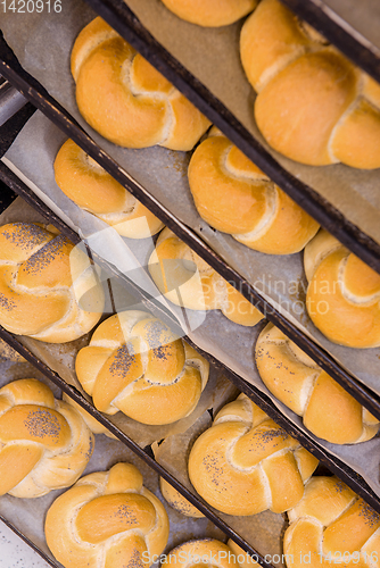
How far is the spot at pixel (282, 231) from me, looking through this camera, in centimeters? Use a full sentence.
Along the camera's viewing axis, the spot at pixel (282, 231) is 40.6 centimeters out.
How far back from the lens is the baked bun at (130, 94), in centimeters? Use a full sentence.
The baked bun at (130, 94) sits 39.4 centimeters from the camera.
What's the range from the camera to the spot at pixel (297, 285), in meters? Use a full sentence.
The distance between the lens and the spot at pixel (297, 285) is 0.434 meters.
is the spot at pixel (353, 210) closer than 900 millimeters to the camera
yes
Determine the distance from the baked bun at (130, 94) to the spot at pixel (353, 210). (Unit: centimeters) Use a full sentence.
Going straight from the baked bun at (130, 94) to the spot at pixel (353, 210) covers 16.5 centimeters.
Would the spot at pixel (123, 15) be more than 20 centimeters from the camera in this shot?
yes
